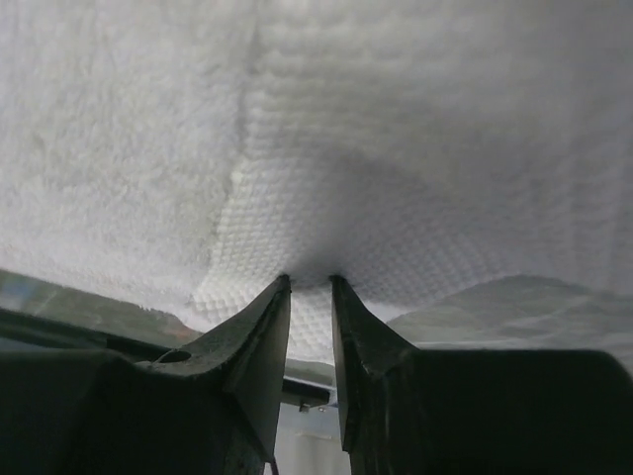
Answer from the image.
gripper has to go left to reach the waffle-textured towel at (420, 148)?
No
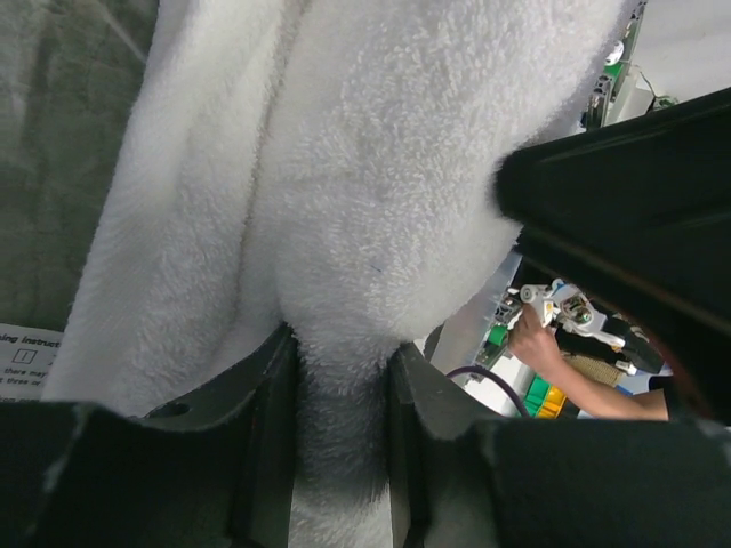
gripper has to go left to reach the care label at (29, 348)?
Yes
